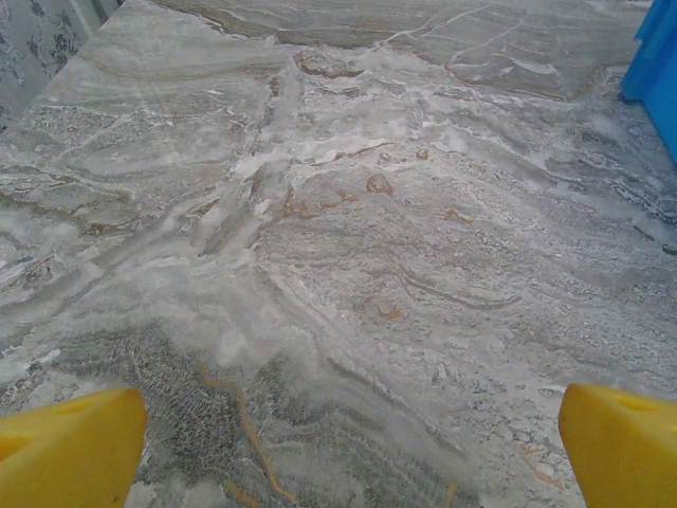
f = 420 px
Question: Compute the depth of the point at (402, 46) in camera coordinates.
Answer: Maybe 30.1 centimetres.

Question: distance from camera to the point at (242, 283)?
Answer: Estimated at 18.4 centimetres.

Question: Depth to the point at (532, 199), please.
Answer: Maybe 20.7 centimetres.

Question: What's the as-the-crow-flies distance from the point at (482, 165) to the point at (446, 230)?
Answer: About 5.1 centimetres apart.

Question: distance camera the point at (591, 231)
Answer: Estimated at 19.4 centimetres.

